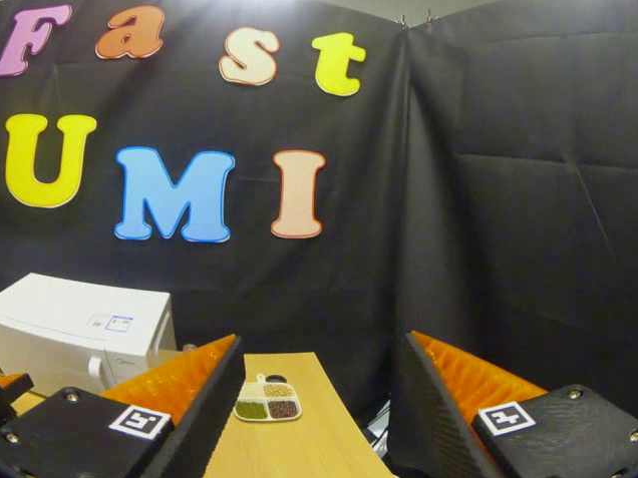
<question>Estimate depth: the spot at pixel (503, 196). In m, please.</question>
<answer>The spot at pixel (503, 196) sits about 0.662 m away.</answer>
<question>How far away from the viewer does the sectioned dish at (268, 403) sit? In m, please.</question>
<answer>0.658 m, roughly.</answer>
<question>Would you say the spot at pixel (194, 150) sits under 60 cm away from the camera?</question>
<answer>No.</answer>
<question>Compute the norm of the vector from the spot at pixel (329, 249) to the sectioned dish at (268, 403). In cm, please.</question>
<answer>I get 58.6 cm.</answer>
